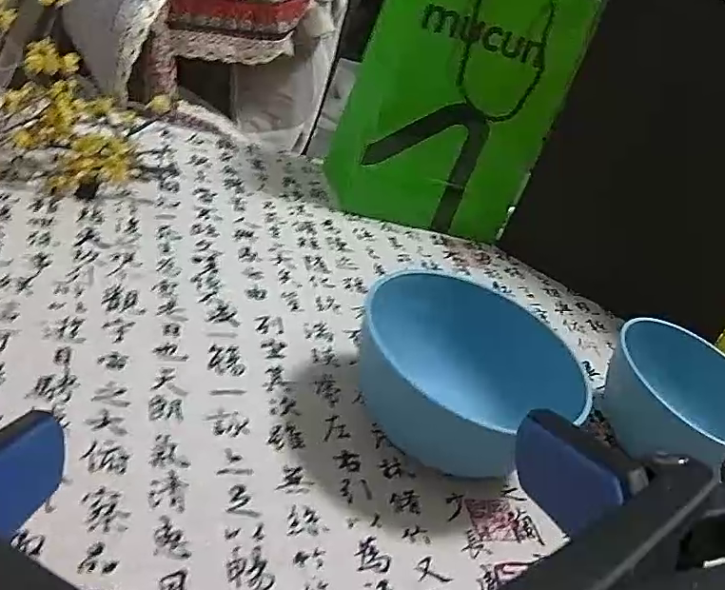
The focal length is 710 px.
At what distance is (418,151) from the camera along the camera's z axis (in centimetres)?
67.1

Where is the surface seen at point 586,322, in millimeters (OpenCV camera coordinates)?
(223, 29, 684)

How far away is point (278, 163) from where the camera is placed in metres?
0.731

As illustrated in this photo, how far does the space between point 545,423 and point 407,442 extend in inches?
10.79

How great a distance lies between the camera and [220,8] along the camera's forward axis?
1.076 meters

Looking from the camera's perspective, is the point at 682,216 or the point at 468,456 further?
the point at 682,216

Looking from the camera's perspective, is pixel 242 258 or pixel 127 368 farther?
pixel 242 258

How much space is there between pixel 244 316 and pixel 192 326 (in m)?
0.045

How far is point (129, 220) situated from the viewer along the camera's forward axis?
54.0 centimetres

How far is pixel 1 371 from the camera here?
36.4cm

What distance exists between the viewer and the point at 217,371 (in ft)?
1.434

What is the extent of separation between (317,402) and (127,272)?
0.164 m

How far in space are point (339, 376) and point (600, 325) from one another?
334mm

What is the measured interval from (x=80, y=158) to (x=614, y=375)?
0.443 metres

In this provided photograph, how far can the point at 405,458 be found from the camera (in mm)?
436

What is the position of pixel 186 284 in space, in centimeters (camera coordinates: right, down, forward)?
(-12.6, -0.7, 50.2)

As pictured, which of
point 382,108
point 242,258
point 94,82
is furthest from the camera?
point 94,82

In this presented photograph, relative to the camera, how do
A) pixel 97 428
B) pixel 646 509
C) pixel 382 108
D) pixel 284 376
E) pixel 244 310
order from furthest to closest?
pixel 382 108, pixel 244 310, pixel 284 376, pixel 97 428, pixel 646 509

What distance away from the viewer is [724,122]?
2.003ft

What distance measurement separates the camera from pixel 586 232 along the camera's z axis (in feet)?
2.321

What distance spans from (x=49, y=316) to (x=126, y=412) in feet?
0.295

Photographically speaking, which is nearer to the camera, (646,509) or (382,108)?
(646,509)

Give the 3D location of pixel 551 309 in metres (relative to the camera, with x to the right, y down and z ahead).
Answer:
(0.184, 0.016, 0.678)
